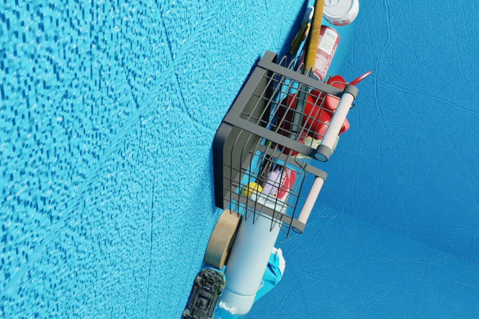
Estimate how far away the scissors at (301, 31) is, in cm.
90.6
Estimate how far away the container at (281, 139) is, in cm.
70.5
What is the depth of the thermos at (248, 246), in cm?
86.0
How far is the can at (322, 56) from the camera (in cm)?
105.1
